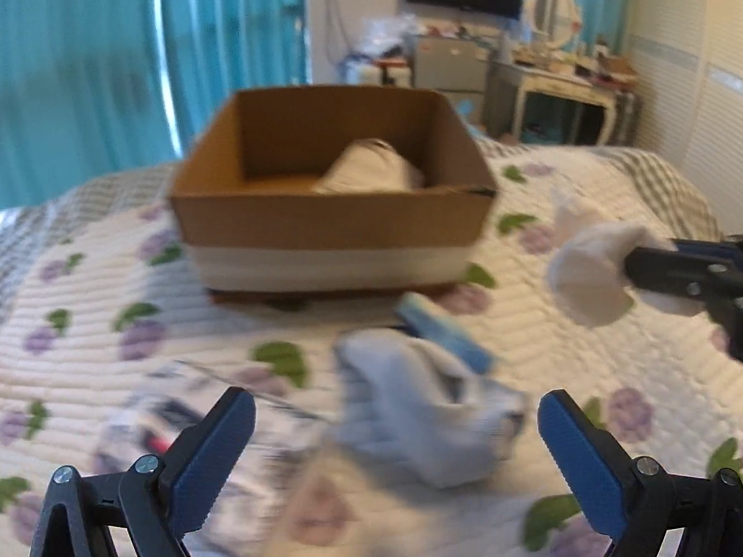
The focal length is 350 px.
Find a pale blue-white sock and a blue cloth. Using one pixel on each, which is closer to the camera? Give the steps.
Pale blue-white sock: at (425, 410), depth ≈ 15.6 cm
Blue cloth: at (442, 331), depth ≈ 20.9 cm
Depths: 15.6 < 20.9
Answer: pale blue-white sock
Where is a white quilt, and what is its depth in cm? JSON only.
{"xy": [648, 382], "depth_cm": 20.5}
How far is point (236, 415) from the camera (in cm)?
9.3
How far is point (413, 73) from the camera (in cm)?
146.5
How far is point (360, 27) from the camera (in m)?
1.525
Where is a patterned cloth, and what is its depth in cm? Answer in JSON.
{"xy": [175, 422], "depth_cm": 13.7}
